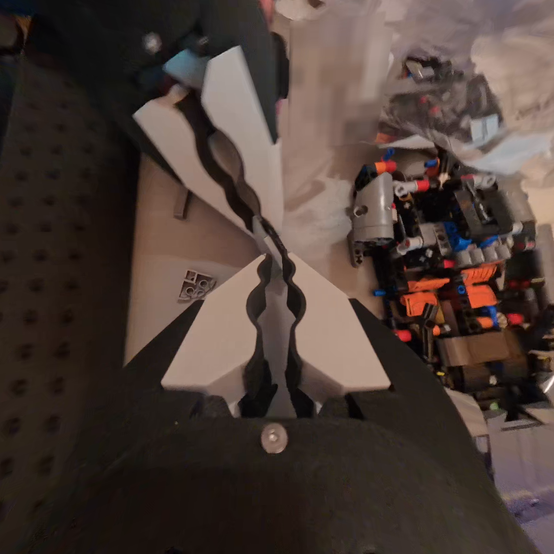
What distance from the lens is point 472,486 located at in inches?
1.81

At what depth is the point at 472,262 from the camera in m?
0.135

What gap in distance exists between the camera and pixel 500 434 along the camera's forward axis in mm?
124

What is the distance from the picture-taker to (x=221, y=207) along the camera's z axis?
0.495 ft

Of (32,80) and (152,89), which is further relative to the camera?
(32,80)

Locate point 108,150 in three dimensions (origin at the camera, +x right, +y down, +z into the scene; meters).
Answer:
(-0.135, -0.101, 0.185)

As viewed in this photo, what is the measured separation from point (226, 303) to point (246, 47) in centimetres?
10.7

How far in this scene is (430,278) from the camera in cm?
17.4

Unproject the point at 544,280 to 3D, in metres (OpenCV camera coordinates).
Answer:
(0.167, 0.002, 0.145)

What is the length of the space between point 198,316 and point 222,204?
8.9 centimetres

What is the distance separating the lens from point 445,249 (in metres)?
0.144

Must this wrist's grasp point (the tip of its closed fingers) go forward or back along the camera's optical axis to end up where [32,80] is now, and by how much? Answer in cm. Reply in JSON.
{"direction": "forward", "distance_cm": 4.1}

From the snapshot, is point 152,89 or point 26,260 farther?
point 26,260

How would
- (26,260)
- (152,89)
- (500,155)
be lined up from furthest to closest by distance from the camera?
(26,260), (500,155), (152,89)

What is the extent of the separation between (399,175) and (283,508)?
0.676 feet

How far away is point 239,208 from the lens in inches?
6.18

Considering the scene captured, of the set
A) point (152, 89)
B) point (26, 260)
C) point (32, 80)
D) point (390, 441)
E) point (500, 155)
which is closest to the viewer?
point (390, 441)

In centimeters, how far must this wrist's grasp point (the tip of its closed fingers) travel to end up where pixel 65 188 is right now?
16.9

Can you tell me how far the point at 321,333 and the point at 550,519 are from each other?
0.233m

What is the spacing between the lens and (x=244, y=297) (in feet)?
0.312

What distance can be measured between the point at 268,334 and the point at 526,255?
18.2 cm

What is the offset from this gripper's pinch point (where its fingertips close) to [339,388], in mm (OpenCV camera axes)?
(17, 45, -89)

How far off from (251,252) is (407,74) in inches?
8.38

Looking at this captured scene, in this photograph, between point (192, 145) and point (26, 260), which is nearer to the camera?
point (192, 145)

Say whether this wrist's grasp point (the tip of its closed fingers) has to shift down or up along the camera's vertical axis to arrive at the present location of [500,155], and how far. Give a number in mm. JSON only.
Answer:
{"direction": "up", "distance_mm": 58}

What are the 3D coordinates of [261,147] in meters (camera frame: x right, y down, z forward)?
(-0.008, -0.069, 0.123)

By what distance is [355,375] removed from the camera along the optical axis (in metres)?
0.066
